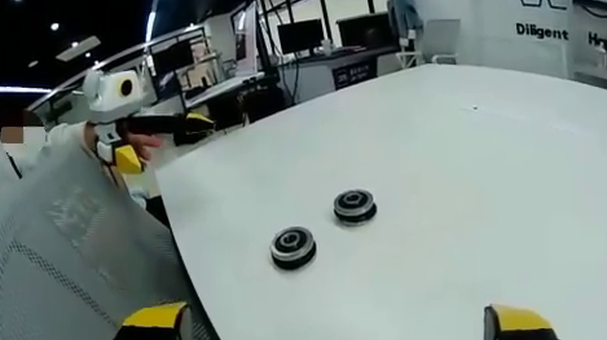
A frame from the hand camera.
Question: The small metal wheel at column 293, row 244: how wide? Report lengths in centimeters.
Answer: approx. 4.1 cm

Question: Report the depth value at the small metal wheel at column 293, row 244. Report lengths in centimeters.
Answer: approx. 24.0 cm

